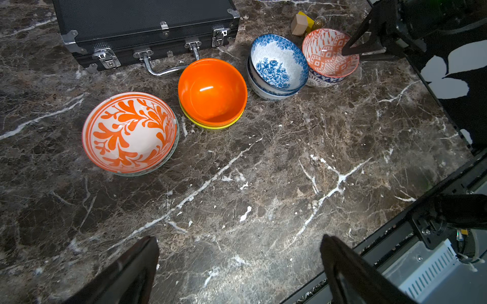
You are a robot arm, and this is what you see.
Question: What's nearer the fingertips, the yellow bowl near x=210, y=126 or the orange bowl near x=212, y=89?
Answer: yellow bowl

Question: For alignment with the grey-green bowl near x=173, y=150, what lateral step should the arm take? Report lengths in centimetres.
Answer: left by 9

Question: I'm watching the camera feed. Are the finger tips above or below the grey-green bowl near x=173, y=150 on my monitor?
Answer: below

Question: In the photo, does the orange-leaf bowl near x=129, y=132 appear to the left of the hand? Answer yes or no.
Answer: yes

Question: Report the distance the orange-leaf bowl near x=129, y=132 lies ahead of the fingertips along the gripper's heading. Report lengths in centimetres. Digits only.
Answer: 19

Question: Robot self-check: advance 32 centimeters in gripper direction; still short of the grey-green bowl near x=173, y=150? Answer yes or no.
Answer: no

